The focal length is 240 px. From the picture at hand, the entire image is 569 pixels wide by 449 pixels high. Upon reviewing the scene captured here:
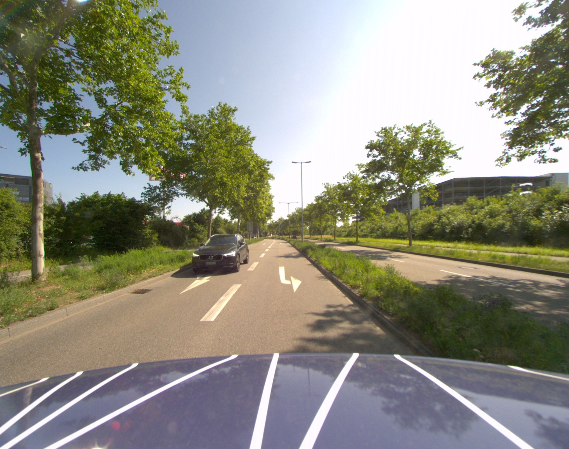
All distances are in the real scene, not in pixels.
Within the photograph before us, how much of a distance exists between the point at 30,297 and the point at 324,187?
50.0 metres

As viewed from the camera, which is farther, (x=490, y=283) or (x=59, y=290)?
(x=490, y=283)

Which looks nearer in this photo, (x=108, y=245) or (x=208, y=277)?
(x=208, y=277)

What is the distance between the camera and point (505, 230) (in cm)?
2340

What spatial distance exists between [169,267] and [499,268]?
1514 cm

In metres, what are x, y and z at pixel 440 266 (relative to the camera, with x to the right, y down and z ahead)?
(7.91, 2.16, 12.15)

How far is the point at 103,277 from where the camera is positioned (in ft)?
24.8

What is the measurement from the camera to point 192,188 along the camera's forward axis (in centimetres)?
1772

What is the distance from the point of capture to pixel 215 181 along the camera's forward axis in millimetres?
16973

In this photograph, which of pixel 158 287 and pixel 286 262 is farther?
pixel 286 262

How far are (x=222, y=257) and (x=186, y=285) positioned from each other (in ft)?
5.79

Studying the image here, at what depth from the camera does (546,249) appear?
1891 cm

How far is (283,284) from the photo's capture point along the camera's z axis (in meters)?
7.95

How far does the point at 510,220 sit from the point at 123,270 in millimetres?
32290

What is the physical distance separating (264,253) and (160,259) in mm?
9404

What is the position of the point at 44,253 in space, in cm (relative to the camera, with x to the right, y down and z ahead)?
(-1345, 164, 1264)

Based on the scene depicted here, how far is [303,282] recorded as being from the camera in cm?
825

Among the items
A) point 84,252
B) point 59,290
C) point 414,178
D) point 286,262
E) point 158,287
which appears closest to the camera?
point 59,290

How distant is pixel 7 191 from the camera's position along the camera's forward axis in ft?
33.3

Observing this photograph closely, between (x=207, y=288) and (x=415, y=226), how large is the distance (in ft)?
143

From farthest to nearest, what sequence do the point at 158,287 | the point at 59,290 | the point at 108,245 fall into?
the point at 108,245
the point at 158,287
the point at 59,290

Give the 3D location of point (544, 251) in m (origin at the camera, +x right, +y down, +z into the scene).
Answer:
(18.57, 1.95, 17.43)

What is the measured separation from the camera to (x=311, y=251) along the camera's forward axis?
16427 millimetres
